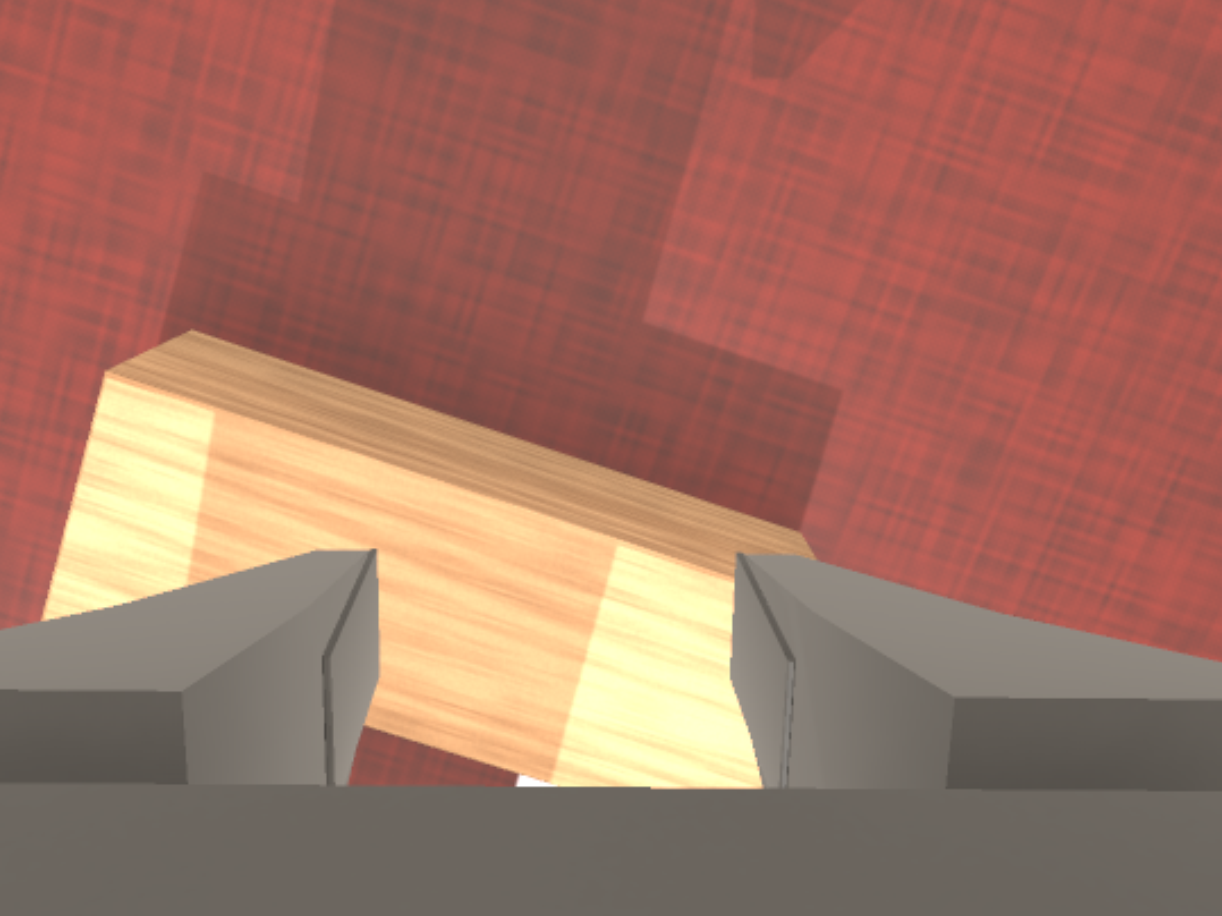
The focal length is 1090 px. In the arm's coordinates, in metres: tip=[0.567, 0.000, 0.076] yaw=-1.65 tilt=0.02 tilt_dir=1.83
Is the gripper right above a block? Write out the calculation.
Block: pixel (474, 540)
Where the gripper would land: (561, 412)
Offset right in the picture ≈ -0.014 m
Offset up in the picture ≈ -0.013 m
Picture right, in the arm's axes = (cos(yaw), sin(yaw)) = (cos(-1.65), sin(-1.65)) = (-0.079, -0.997)
Picture up, in the arm's axes = (-sin(yaw), cos(yaw)) = (0.997, -0.079)
Move = offset right × picture right + offset up × picture up = -0.014 × (-0.079, -0.997) + (-0.013) × (0.997, -0.079) = (-0.012, 0.015) m
Goal = tip + move = (0.567, 0.000) + (-0.012, 0.015) = (0.555, 0.015) m
Length of the move = √((-0.012)² + 0.015²) = 0.019 m
Lined up (within 0.02 m)? 0.019 < 0.02, so yes
